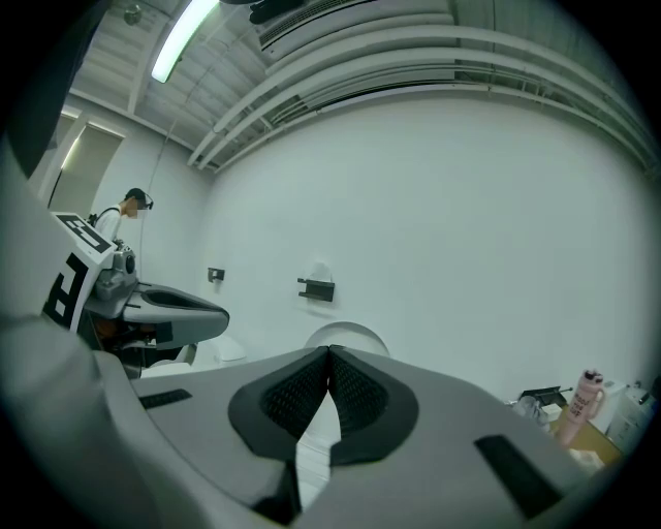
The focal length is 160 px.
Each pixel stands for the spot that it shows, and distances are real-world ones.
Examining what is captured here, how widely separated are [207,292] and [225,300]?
471 millimetres

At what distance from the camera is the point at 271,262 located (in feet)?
3.404

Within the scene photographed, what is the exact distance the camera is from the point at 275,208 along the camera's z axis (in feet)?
3.684

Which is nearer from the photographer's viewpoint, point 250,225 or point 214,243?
point 250,225

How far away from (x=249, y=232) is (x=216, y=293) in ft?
2.425

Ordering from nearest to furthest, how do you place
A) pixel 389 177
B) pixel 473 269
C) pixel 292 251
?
pixel 473 269 → pixel 389 177 → pixel 292 251

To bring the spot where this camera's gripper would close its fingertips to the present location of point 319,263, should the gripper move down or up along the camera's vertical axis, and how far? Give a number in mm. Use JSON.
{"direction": "up", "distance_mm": 67}

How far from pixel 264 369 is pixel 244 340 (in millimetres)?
1293

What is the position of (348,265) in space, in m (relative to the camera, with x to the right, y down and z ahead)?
(0.086, -0.008, 0.782)

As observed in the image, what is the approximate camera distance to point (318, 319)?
803 mm

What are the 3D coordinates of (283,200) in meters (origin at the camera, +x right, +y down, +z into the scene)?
(-0.364, -0.499, 1.095)

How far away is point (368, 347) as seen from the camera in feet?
1.652

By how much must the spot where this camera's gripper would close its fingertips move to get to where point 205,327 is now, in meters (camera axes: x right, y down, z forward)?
(-0.107, 0.001, 0.005)

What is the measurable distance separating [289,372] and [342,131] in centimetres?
142.2

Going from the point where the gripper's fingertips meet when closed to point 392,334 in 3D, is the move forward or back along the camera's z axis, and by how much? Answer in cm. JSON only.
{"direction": "forward", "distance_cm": 52.2}

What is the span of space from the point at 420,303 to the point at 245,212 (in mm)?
1558

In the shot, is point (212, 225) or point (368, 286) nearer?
point (368, 286)

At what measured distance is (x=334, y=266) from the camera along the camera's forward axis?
817mm

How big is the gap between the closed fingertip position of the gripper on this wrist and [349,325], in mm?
472

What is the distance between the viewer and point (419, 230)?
2.139ft

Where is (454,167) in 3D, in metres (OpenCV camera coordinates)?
(0.647, -0.519, 0.603)

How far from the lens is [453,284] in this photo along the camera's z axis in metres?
0.552

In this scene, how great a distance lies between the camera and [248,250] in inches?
46.90

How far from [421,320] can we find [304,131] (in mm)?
1737

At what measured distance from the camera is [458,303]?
53.1cm

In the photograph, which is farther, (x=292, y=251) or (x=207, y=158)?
(x=207, y=158)

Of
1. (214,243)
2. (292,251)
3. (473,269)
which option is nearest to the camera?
(473,269)
